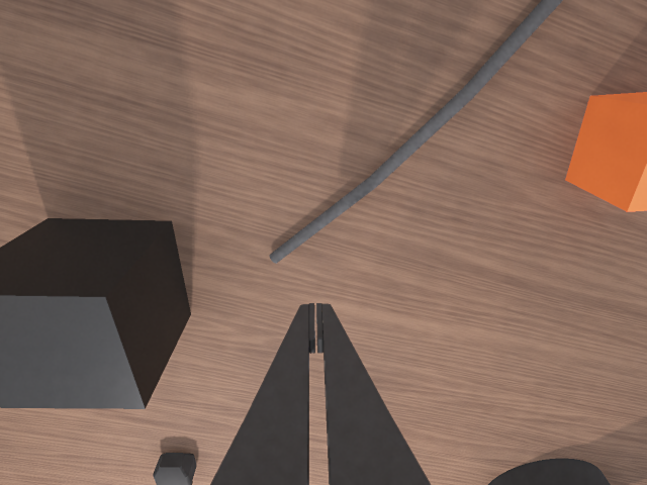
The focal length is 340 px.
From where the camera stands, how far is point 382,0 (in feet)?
0.356

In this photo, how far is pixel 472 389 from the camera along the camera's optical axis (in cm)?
20.1

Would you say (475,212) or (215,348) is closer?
(475,212)

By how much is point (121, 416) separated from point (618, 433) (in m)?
0.321

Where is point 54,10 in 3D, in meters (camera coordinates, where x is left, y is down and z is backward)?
(0.086, -0.074, -0.109)

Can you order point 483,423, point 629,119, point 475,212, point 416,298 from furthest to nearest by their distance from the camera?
point 483,423
point 416,298
point 475,212
point 629,119

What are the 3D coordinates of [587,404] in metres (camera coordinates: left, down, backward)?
(-0.163, 0.100, -0.210)

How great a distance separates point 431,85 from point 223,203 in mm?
92

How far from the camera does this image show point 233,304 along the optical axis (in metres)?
0.168

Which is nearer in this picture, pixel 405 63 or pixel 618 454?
pixel 405 63

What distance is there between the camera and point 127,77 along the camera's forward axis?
4.65 inches

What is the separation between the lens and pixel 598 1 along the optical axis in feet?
0.359

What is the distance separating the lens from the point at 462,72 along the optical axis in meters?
0.119

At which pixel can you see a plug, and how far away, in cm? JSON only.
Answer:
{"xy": [175, 469], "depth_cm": 21.6}

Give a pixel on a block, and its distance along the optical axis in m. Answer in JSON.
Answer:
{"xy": [89, 313], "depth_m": 0.103}

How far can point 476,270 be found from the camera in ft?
0.524

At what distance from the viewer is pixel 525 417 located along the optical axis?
215 mm

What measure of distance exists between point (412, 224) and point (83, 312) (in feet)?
0.405
